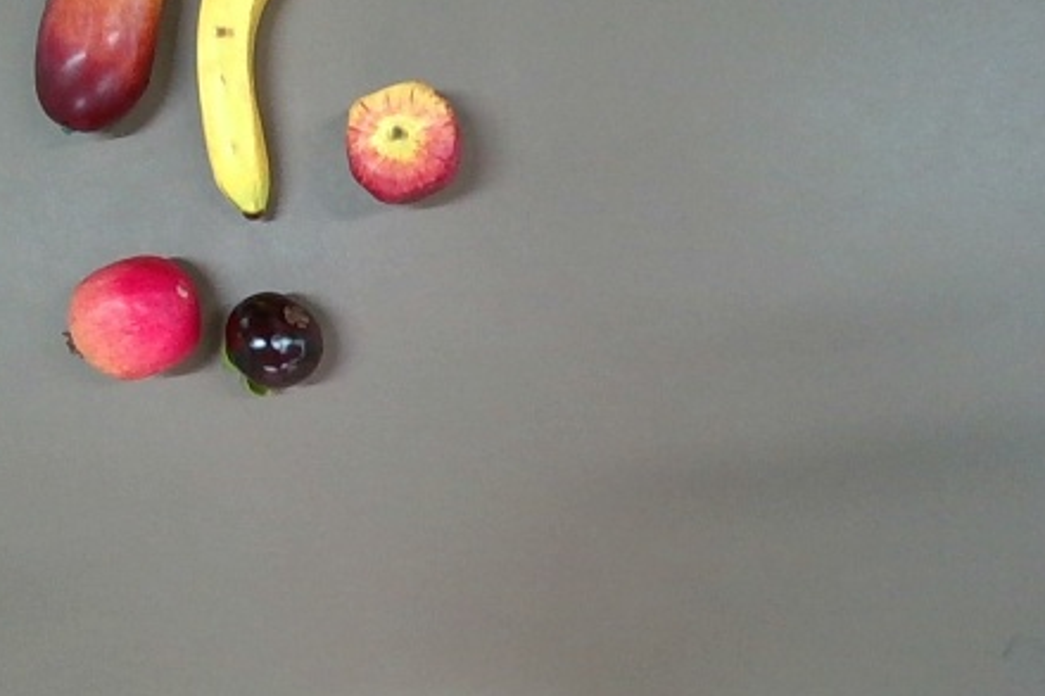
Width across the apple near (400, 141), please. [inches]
approximately 2.6 inches
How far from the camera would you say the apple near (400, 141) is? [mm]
approximately 523 millimetres
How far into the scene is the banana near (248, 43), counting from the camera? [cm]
approximately 54.7 centimetres
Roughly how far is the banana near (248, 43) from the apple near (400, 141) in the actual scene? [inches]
approximately 4.6 inches
